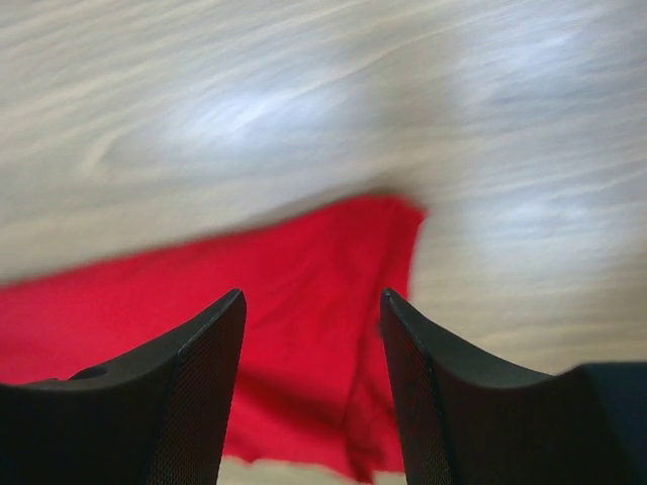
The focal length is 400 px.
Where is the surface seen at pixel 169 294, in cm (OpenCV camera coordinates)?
(-11.7, 3.7, 29.4)

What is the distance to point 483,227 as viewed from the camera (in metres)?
0.22

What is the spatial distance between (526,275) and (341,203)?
115mm

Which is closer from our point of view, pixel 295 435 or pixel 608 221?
pixel 608 221

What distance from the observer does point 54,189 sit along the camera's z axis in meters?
0.28

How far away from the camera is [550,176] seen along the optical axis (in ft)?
0.67

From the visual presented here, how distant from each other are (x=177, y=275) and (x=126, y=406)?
0.23m

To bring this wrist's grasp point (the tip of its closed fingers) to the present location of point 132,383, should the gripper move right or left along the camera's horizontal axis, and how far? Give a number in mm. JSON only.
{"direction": "left", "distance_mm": 26}

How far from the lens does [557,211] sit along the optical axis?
21.1 cm

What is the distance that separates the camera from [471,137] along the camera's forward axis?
206 millimetres

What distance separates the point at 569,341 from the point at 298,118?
0.21m

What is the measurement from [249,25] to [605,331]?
0.27 m

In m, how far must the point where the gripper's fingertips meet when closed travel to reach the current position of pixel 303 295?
0.12

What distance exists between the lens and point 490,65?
7.53 inches

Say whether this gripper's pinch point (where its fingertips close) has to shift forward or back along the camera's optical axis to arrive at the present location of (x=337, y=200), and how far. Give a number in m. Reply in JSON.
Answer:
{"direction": "forward", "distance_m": 0.088}

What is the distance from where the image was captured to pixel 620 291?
0.22 meters

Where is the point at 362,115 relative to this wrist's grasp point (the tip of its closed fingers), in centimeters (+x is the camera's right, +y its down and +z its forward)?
(2.6, -8.9, 6.5)

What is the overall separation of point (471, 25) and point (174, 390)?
0.649ft

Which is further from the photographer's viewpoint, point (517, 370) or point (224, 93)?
point (224, 93)

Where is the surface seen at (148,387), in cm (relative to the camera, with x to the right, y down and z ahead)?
(-3.1, 2.5, 7.0)

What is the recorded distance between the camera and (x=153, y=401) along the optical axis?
0.234 ft

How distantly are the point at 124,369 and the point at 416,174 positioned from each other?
7.10 inches

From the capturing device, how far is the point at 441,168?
0.708 ft

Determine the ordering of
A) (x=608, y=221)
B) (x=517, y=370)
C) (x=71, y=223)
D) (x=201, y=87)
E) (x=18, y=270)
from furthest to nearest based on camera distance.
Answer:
(x=18, y=270), (x=71, y=223), (x=201, y=87), (x=608, y=221), (x=517, y=370)

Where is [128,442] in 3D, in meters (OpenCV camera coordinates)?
(-0.032, 0.032, 0.063)

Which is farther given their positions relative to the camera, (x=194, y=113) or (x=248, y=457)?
(x=248, y=457)

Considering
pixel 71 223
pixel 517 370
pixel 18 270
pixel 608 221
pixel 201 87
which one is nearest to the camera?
pixel 517 370
